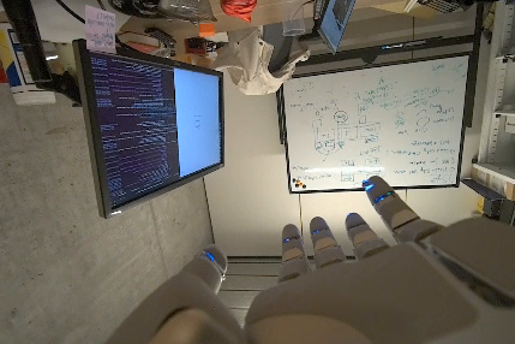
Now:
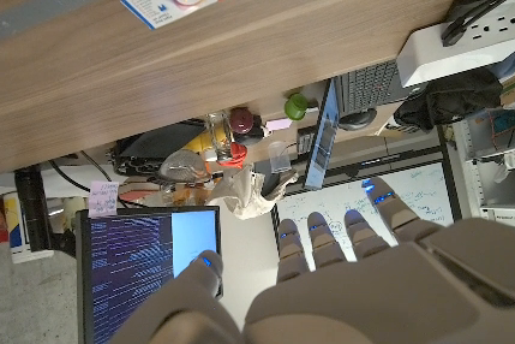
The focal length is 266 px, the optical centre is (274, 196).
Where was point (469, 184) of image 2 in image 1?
[491, 86]
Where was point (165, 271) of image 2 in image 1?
[168, 127]
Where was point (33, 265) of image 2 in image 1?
[36, 113]
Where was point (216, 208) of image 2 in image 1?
[220, 75]
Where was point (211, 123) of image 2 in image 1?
out of view
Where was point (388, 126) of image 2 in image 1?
[421, 0]
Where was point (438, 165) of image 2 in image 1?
[465, 59]
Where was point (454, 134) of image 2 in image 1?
[494, 21]
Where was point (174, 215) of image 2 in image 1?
[176, 71]
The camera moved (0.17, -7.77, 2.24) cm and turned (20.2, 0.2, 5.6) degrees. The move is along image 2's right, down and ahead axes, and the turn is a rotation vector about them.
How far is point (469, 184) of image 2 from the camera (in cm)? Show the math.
Match in image 1: (491, 86)
Lens distortion: small, but non-square pixels can throw off triangulation
Depth ≈ 183.8 cm
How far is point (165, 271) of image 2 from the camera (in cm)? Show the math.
Match in image 1: (168, 127)
Lens distortion: small, but non-square pixels can throw off triangulation
Depth ≈ 83.5 cm
